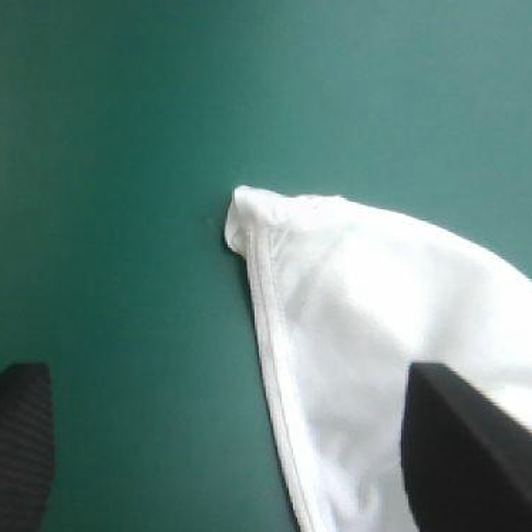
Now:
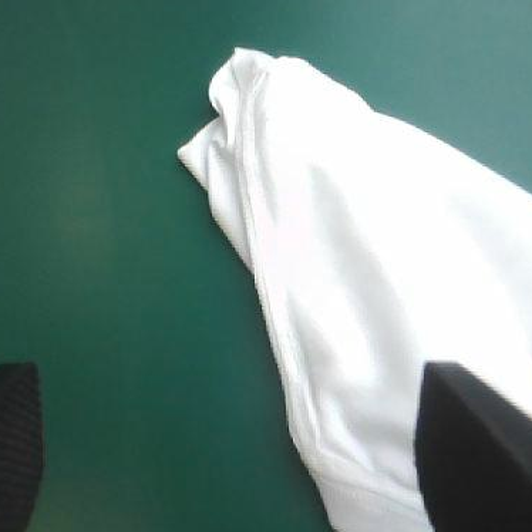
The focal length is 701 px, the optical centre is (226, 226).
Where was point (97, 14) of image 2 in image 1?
out of view
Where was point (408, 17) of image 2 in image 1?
[371, 39]
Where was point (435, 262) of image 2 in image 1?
[353, 299]
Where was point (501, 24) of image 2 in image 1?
[459, 71]
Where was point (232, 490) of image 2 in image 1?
[77, 511]
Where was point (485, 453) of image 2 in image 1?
on the gripper
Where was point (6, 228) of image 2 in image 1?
out of view
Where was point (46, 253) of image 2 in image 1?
out of view
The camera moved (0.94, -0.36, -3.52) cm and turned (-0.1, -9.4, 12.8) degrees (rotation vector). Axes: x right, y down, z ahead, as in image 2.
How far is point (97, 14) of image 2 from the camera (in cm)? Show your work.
In image 1: out of view, so can't triangulate
Depth ~ 40.0 cm
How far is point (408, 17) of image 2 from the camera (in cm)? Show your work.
In image 1: (371, 39)
Lens distortion: small
Without the rotation = (371, 39) rotated by (0.1, 9.4, -12.8) degrees = (447, -12)
Parallax in x = 447 - 408 = 39 px
Pixels from centre = 447 - 226 = 221 px
Depth = (focal length * move right - pixels from centre * move ahead) / parallax = (701 * 0.94 - 221 * (-3.52)) / 39 = (658.94 - (-777.92)) / 39 = 1436.86 / 39 = 36.8 cm
